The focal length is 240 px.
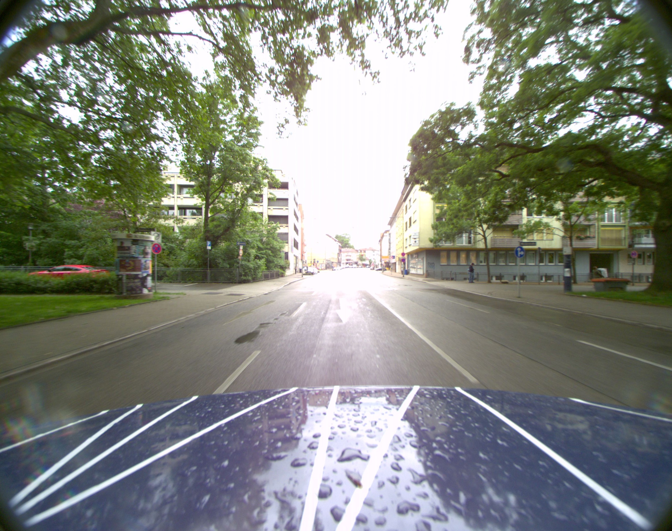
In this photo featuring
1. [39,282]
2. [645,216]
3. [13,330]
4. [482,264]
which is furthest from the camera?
[482,264]

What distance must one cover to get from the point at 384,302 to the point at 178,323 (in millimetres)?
7684

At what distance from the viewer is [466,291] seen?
16.0 m

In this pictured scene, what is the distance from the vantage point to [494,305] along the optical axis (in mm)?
10195

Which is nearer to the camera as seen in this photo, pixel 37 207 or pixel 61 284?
pixel 61 284

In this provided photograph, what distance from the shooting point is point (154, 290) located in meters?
12.6

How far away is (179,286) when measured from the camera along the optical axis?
17.6 metres

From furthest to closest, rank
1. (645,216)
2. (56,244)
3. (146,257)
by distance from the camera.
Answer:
(56,244), (645,216), (146,257)

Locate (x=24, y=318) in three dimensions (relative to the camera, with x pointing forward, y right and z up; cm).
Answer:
(648, -859, -138)

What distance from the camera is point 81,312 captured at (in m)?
7.68

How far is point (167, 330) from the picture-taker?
6.46 meters

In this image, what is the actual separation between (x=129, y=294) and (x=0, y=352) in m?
5.61

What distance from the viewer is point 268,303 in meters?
11.2

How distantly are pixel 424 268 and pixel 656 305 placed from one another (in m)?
22.6

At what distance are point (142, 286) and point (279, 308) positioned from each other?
19.9 feet

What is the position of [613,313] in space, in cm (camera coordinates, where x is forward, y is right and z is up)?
(815, 953, -157)

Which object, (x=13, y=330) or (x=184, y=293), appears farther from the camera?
(x=184, y=293)

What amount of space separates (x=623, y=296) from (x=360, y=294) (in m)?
11.5

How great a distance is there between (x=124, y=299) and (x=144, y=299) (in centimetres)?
66

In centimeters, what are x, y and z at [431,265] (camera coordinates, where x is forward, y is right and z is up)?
(3043, 1218, 30)

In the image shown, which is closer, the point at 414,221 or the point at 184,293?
the point at 184,293

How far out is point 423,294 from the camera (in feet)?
45.1

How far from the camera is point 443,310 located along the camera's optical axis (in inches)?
348
